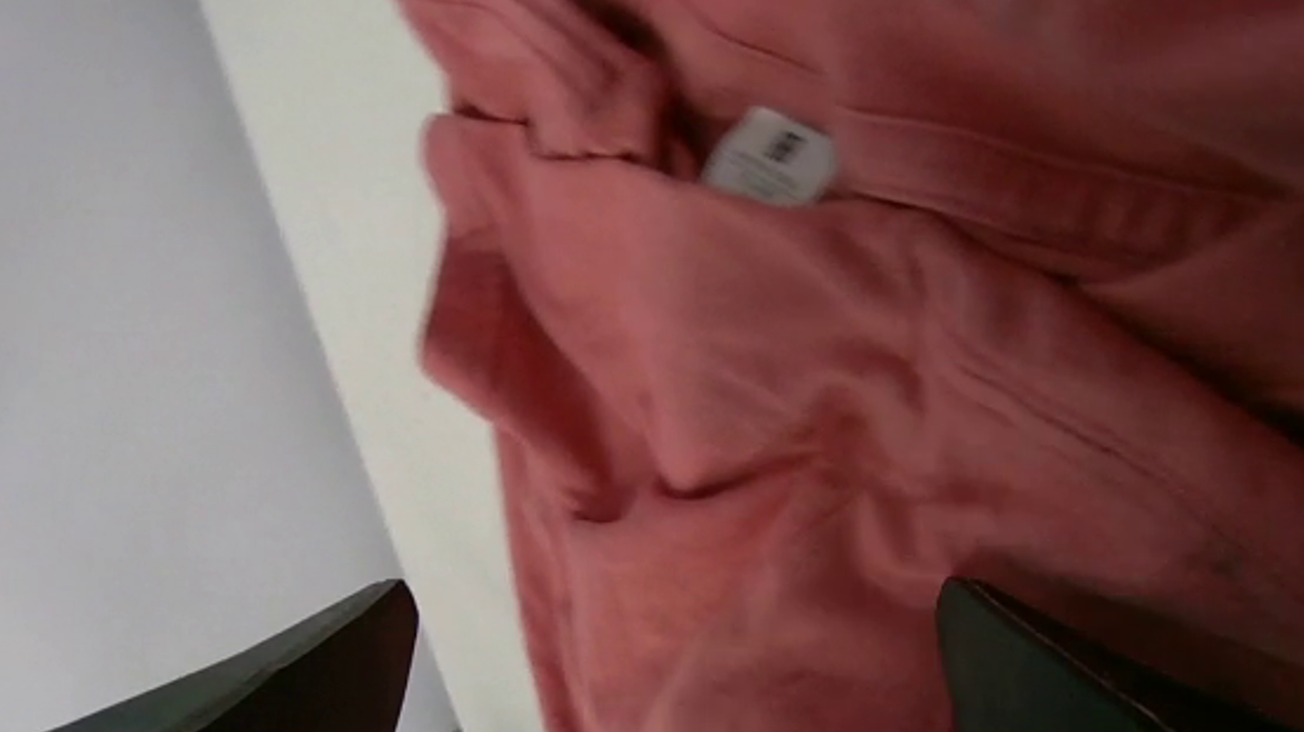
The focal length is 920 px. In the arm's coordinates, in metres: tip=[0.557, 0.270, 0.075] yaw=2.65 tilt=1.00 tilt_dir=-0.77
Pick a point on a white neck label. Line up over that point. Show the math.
White neck label: at (768, 156)
Going straight down, the gripper lands at: (830, 516)
Offset right in the image ≈ -0.044 m
Offset up in the image ≈ 0.049 m
Image right, in the arm's axes = (cos(yaw), sin(yaw)) = (cos(2.65), sin(2.65)) = (-0.882, 0.472)
Image up, in the arm's axes = (-sin(yaw), cos(yaw)) = (-0.472, -0.882)
Move = offset right × image right + offset up × image up = -0.044 × (-0.882, 0.472) + 0.049 × (-0.472, -0.882) = (0.016, -0.064) m
New position = tip + move = (0.557, 0.270) + (0.016, -0.064) = (0.573, 0.206) m
Length of the move = √(0.016² + (-0.064)²) = 0.066 m
Lined up already (within 0.02 m)? 0.066 ≥ 0.02, so no
